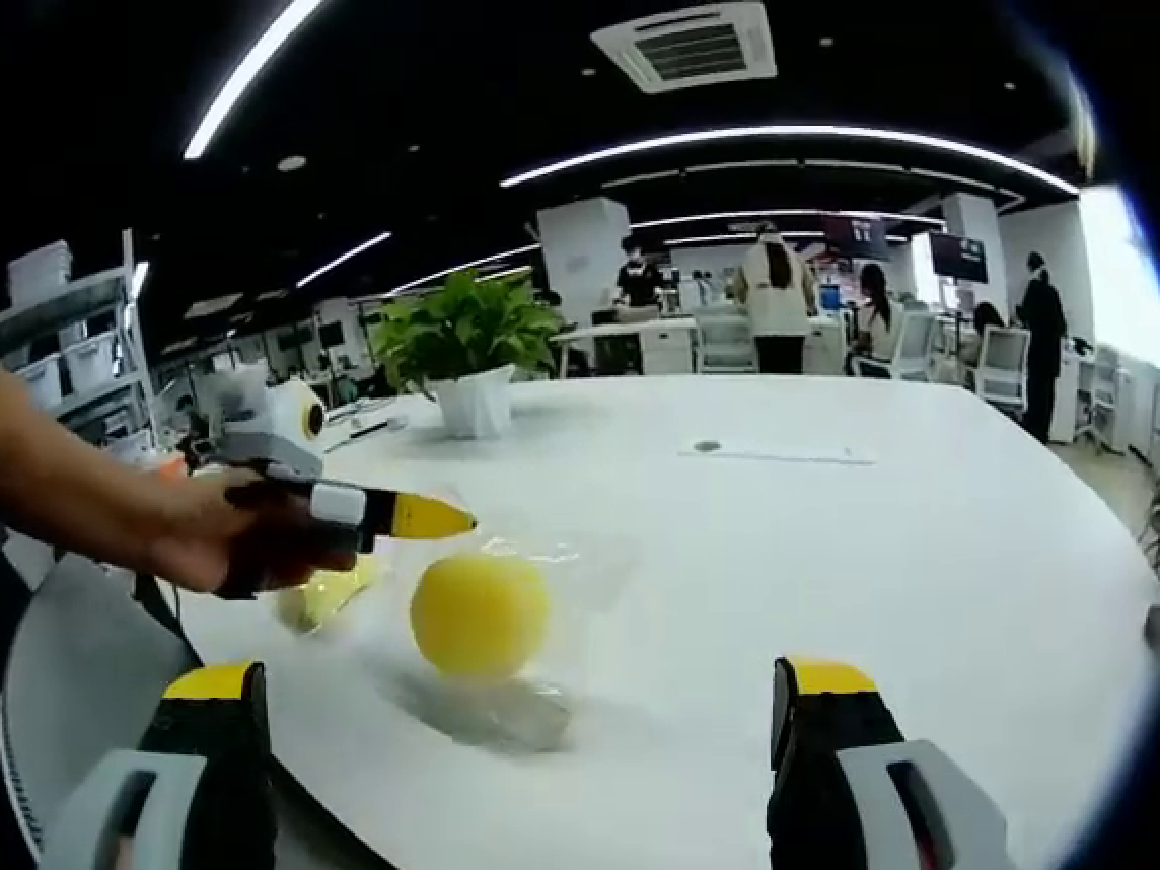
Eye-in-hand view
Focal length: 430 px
Q1. Compared with the yellow ball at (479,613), does the potted plant have more room between it and the photo's bottom edge?
A1. yes

Q2. Which of the potted plant or the yellow ball would a ball rolled straight from the camera at constant speed hit first, if aimed at each in turn?
A2. the yellow ball

Q3. If paint floods the photo upward from the bottom, does the yellow ball stay clear of it longer than the potted plant?
A3. no

